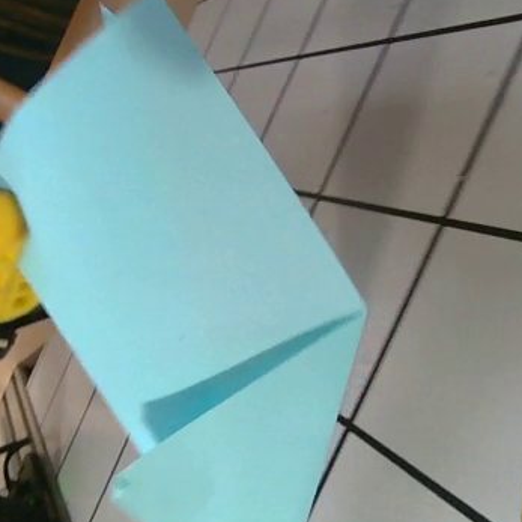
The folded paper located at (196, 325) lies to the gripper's left.
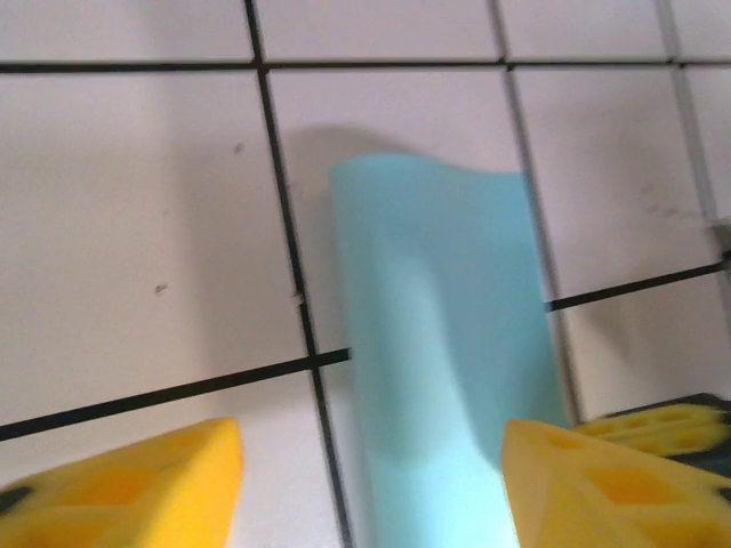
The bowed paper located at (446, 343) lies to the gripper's right.
